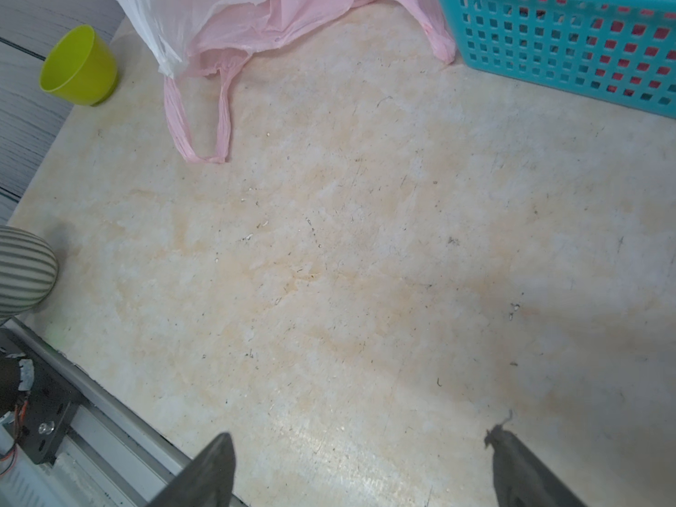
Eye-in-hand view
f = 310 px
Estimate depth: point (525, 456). Point (525, 456) sits about 2.9 inches away.
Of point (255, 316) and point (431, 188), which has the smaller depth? Point (431, 188) is the nearer one.
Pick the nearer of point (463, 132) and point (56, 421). It's point (463, 132).
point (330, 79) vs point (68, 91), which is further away Point (68, 91) lies farther out.
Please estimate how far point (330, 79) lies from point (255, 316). It comes to 9.2 inches.
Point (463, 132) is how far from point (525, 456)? Roughly 9.1 inches in a straight line.
